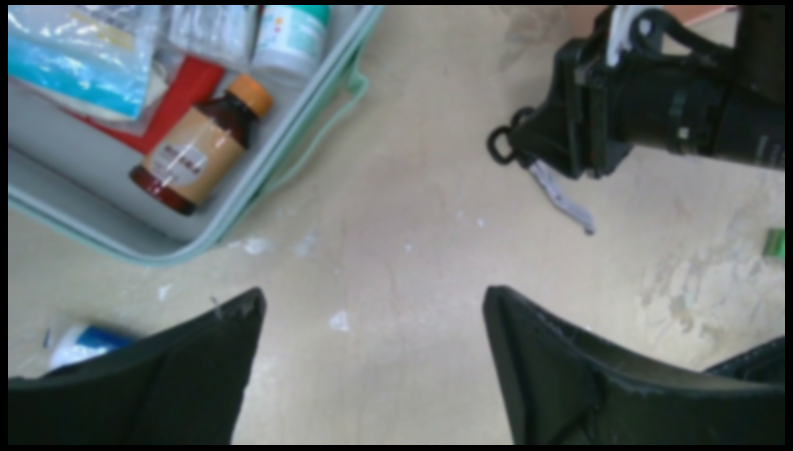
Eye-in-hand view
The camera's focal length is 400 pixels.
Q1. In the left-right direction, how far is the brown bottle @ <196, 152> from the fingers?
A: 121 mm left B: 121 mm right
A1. A

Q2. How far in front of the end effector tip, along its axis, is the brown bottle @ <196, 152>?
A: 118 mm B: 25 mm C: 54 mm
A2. A

